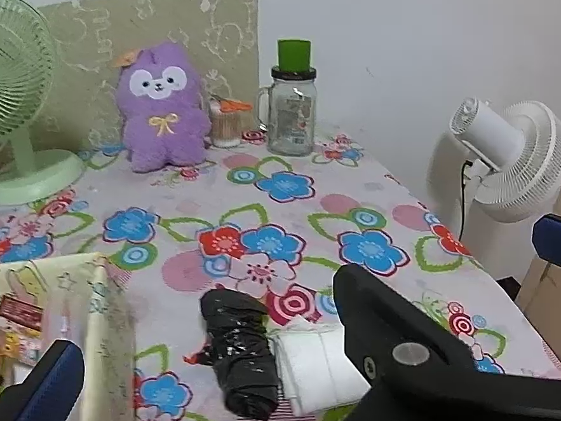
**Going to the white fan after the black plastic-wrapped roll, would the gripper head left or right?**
right

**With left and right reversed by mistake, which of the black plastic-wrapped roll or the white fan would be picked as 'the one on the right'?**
the black plastic-wrapped roll

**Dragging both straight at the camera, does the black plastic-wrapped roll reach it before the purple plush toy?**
yes

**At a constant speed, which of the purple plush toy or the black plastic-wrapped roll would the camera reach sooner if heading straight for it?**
the black plastic-wrapped roll

